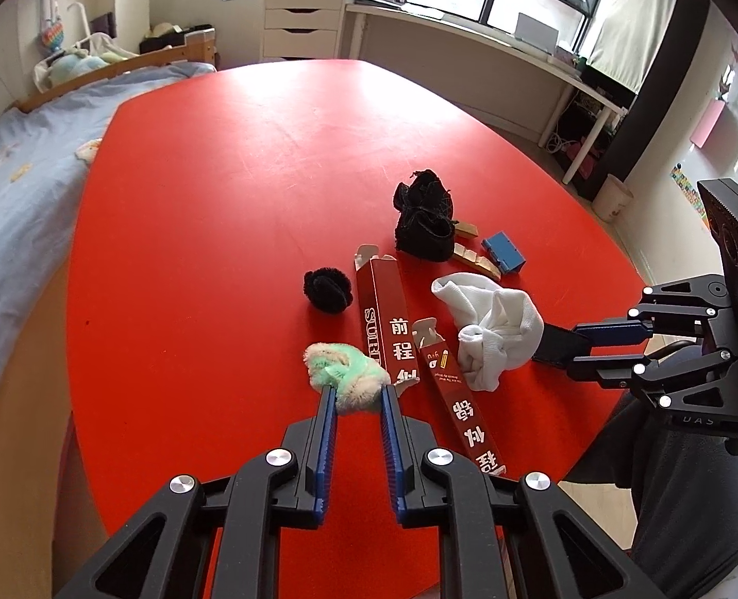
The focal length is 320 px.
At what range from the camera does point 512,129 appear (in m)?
1.731

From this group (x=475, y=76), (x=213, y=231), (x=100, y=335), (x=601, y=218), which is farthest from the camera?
(x=475, y=76)

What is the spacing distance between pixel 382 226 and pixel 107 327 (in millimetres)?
200

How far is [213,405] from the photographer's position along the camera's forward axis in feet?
0.444

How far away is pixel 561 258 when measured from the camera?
25.2 cm

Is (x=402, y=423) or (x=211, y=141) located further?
(x=211, y=141)

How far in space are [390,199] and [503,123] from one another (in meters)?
2.013

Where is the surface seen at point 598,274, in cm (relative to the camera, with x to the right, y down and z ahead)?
(22.7, -2.8, 25.4)

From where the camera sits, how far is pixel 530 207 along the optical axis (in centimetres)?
29.1

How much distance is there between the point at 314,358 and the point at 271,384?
38 mm

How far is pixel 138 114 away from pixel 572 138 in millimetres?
2124

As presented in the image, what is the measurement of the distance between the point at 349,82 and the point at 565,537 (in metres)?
0.572

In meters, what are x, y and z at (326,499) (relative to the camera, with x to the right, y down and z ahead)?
(-0.011, 0.053, 0.072)

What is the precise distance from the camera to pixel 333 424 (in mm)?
98

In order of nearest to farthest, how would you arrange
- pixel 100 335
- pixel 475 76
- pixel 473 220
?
pixel 100 335
pixel 473 220
pixel 475 76

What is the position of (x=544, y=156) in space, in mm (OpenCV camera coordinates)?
(1122, -928, 1652)

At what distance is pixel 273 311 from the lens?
172mm

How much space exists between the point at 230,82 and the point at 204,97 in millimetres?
79

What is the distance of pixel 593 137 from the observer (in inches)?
46.64

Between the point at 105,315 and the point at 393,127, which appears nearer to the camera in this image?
the point at 105,315

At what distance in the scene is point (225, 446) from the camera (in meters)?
0.125

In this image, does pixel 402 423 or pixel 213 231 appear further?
pixel 213 231

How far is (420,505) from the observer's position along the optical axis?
0.207 ft
